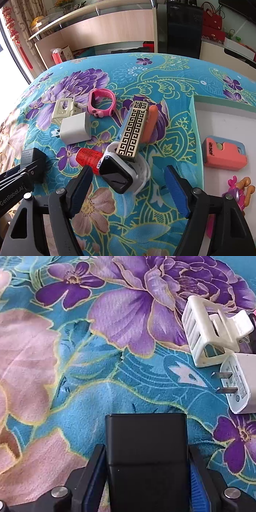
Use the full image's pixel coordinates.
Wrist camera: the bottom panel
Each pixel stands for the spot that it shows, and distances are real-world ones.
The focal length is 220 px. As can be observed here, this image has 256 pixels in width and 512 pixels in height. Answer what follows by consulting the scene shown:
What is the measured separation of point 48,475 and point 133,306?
15.1 centimetres

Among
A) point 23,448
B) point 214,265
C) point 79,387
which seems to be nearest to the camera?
point 23,448

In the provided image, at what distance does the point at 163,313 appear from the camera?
18.7 cm

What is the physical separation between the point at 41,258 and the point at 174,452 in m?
0.255

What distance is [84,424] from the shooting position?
0.431 feet

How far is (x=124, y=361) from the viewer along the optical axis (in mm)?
156

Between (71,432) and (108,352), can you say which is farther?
(108,352)

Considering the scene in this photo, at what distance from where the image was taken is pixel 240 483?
4.57 inches

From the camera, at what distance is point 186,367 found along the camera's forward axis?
0.527 feet

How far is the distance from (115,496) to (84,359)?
97 mm

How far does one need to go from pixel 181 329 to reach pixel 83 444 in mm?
123

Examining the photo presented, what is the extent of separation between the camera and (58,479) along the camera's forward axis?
114mm

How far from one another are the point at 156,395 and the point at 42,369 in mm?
81

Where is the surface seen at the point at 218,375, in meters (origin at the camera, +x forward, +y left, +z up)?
(0.144, -0.062, 0.007)

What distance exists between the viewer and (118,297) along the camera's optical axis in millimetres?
192

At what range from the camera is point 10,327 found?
0.167 meters

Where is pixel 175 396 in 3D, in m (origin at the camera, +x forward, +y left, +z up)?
(0.145, -0.031, -0.008)

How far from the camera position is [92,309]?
182mm

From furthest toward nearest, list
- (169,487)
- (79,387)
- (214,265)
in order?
(214,265) > (79,387) > (169,487)

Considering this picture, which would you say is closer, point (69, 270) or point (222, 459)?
point (222, 459)

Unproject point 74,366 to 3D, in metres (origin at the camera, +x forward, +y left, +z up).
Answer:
(0.152, 0.038, 0.012)

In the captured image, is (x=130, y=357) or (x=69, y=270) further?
(x=69, y=270)

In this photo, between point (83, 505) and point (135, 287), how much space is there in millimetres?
192
